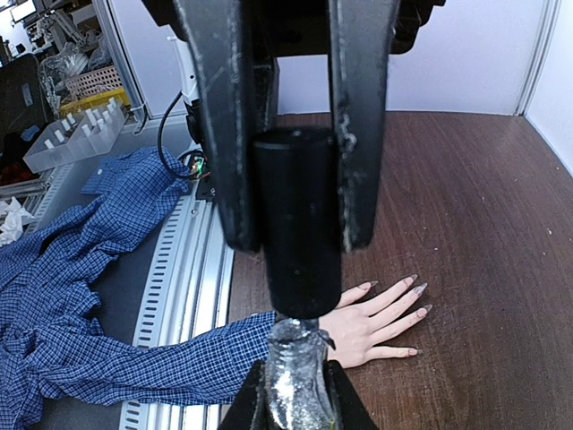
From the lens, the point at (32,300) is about 34.3cm away.
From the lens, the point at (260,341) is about 28.1cm away.
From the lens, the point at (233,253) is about 42.3cm away.
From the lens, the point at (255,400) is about 6.4cm away.
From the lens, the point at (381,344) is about 32.2cm away.
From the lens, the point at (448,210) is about 44.1cm away.
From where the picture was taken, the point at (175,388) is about 27.6cm away.
